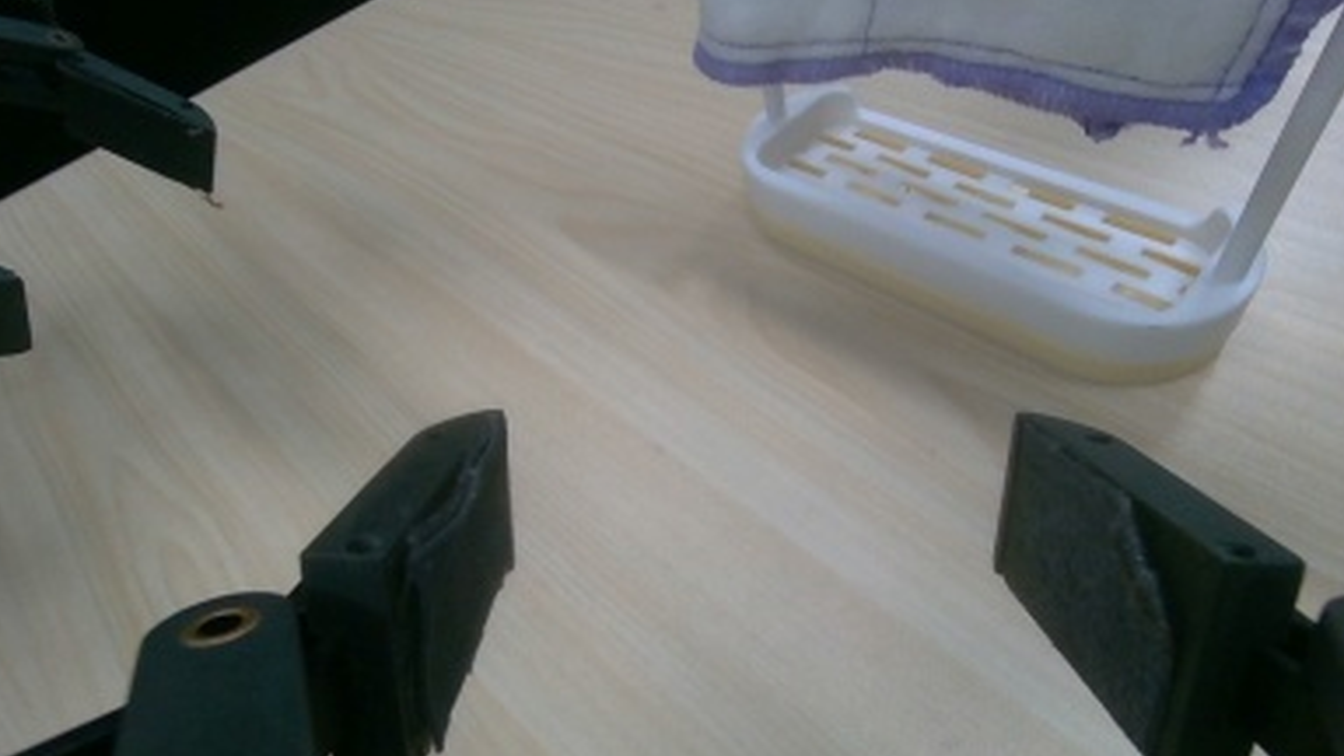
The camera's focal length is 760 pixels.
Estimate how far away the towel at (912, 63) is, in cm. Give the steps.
Physical size ≈ 13.3 cm
Opposite edges: (698, 63), (1289, 63)
Size in the image = 1289 − 698 = 591 px
Depth = focal length × physical size ÷ size in the image = 760 × 13.3 ÷ 591 = 17.1 cm
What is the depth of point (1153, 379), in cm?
21.2
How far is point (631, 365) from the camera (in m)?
0.251
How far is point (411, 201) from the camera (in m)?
0.330
